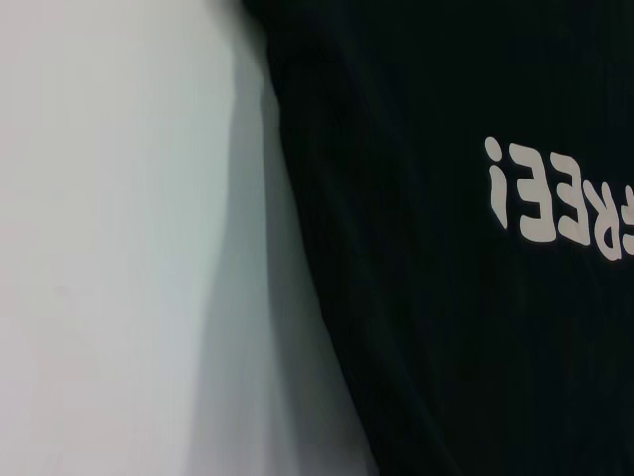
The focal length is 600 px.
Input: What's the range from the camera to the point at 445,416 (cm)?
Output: 23.6 centimetres
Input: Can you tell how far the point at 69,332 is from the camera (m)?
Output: 0.163 metres
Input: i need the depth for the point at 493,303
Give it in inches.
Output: 10.7 inches
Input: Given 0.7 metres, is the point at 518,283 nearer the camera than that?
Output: yes
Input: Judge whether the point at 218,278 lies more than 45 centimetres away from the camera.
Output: no
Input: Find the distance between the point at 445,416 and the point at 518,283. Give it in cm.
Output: 8.6 centimetres
